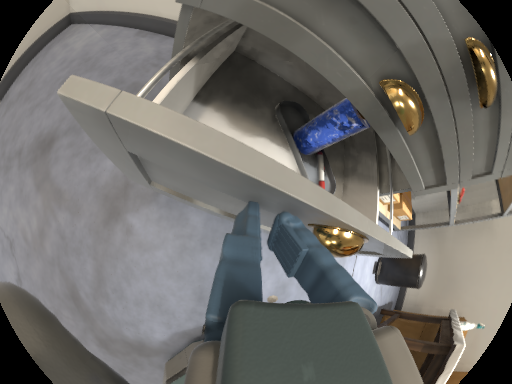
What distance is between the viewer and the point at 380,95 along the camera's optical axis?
0.148 meters

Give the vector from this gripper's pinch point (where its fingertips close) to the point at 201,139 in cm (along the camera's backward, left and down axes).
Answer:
(6.5, 2.9, -5.2)

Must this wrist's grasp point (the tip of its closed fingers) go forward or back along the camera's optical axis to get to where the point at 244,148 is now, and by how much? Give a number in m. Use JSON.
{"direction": "back", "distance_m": 0.054}

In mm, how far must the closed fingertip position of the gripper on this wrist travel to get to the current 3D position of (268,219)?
105

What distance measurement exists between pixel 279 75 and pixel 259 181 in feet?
1.773

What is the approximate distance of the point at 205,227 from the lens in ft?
1.562

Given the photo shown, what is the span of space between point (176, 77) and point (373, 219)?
0.520 metres

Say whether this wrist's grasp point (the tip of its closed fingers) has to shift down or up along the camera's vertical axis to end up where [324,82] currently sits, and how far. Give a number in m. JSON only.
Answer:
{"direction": "up", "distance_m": 0.382}

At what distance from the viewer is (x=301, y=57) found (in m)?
0.141

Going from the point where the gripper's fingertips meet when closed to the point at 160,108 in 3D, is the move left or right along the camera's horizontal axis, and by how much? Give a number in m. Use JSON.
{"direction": "left", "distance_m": 0.053}

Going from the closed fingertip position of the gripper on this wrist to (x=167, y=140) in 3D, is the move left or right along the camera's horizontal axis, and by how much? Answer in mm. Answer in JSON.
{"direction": "left", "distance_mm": 47}

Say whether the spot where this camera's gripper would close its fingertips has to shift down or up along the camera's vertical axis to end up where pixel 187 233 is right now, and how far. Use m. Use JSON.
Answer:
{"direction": "down", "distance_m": 0.096}

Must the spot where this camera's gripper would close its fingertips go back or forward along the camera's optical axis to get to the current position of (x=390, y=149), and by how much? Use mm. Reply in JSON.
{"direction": "forward", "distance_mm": 66}

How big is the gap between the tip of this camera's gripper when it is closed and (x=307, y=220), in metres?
0.050

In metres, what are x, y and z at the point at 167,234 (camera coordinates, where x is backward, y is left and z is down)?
(-0.422, 0.251, 0.121)

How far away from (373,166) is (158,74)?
0.547m

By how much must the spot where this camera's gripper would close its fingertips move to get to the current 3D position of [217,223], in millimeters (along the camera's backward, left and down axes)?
(-346, 117, 72)

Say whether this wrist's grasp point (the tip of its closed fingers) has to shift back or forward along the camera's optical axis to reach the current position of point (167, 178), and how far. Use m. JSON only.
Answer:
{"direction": "forward", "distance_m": 0.045}

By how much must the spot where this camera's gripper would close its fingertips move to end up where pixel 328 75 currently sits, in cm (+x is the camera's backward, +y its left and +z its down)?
(-0.2, -8.5, -16.0)

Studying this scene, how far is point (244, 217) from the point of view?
12.3 cm
